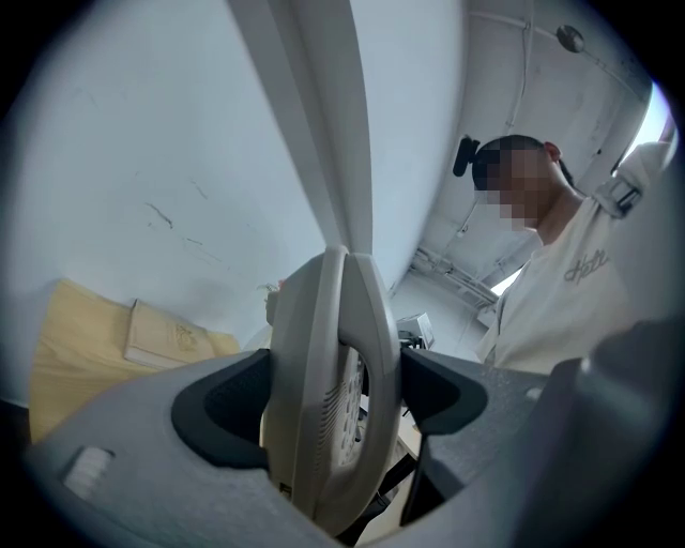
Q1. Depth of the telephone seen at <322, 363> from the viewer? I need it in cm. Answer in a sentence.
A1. From the lens, the telephone seen at <322, 363> is about 6.4 centimeters away.

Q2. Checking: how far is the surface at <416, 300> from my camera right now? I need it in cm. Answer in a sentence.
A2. Along the camera's viewing axis, the surface at <416, 300> is 312.3 centimeters out.

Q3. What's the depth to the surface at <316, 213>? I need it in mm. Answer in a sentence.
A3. The surface at <316, 213> is at a depth of 613 millimeters.

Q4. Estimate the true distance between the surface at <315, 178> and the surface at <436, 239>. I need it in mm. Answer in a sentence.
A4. Between the surface at <315, 178> and the surface at <436, 239>, the distance is 2536 millimeters.

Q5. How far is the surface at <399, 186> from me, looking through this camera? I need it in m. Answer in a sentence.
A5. The surface at <399, 186> lies at roughly 0.689 meters from the camera.

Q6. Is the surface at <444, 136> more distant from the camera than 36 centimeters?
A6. Yes.

